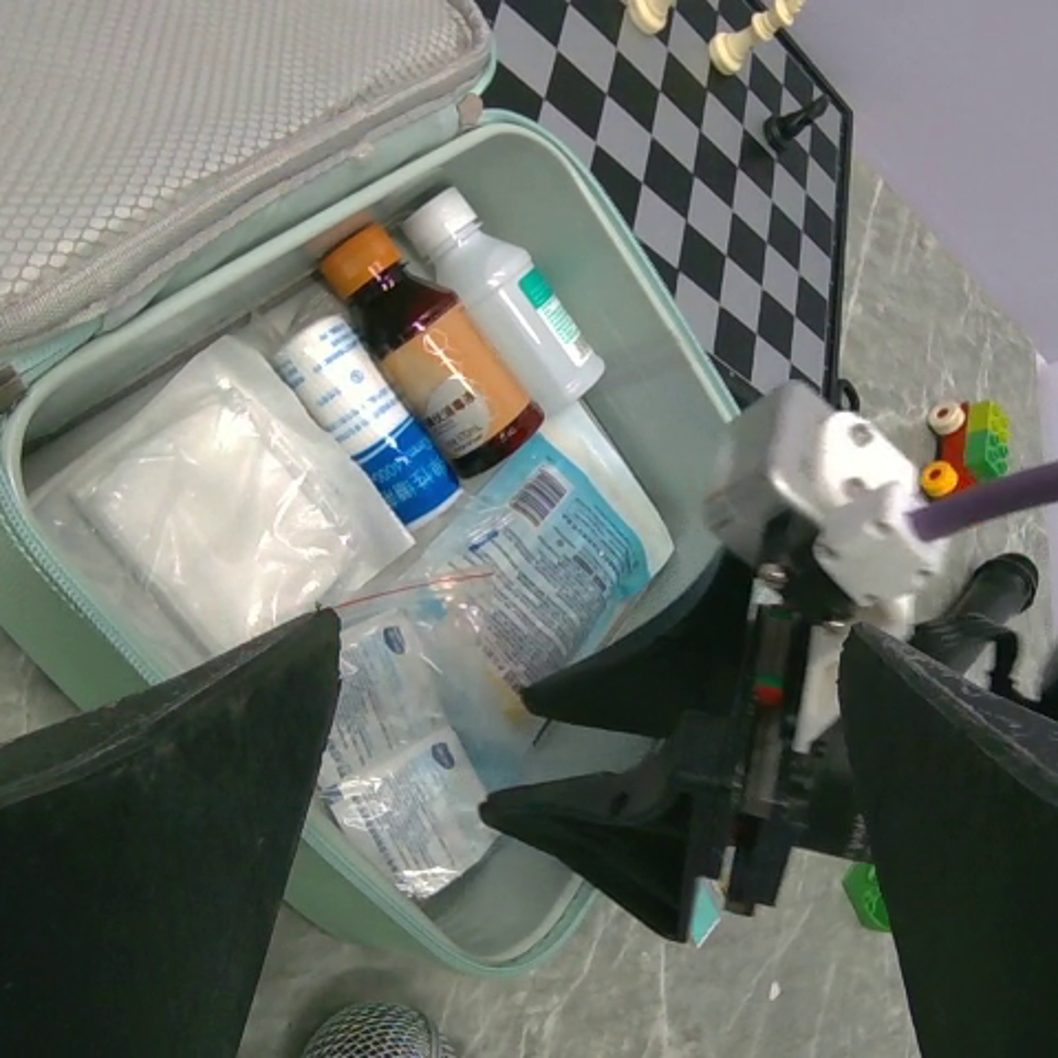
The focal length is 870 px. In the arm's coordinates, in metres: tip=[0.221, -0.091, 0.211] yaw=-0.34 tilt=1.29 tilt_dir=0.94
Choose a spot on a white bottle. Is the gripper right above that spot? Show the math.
White bottle: pixel (508, 298)
Spot straight below the gripper: (201, 701)
Error right in the image ≈ 0.085 m
Error up in the image ≈ 0.169 m
Image right, in the arm's axes = (cos(yaw), sin(yaw)) = (cos(-0.34), sin(-0.34)) = (0.943, -0.333)
Image up, in the arm's axes = (-sin(yaw), cos(yaw)) = (0.333, 0.943)
Move = error right × image right + error up × image up = 0.085 × (0.943, -0.333) + 0.169 × (0.333, 0.943) = (0.136, 0.131) m
Target = tip + move = (0.221, -0.091) + (0.136, 0.131) = (0.357, 0.040) m
Distance to move = √(0.136² + 0.131²) = 0.189 m
Lined up (within 0.02 m)? 0.189 ≥ 0.02, so no
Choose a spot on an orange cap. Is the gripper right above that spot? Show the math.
Orange cap: pixel (366, 254)
Spot straight below the gripper: (201, 701)
Error right in the image ≈ 0.027 m
Error up in the image ≈ 0.167 m
Image right, in the arm's axes = (cos(yaw), sin(yaw)) = (cos(-0.34), sin(-0.34)) = (0.943, -0.333)
Image up, in the arm's axes = (-sin(yaw), cos(yaw)) = (0.333, 0.943)
Move = error right × image right + error up × image up = 0.027 × (0.943, -0.333) + 0.167 × (0.333, 0.943) = (0.081, 0.148) m
Target = tip + move = (0.221, -0.091) + (0.081, 0.148) = (0.302, 0.057) m
Distance to move = √(0.081² + 0.148²) = 0.169 m
Lined up (within 0.02 m)? 0.169 ≥ 0.02, so no
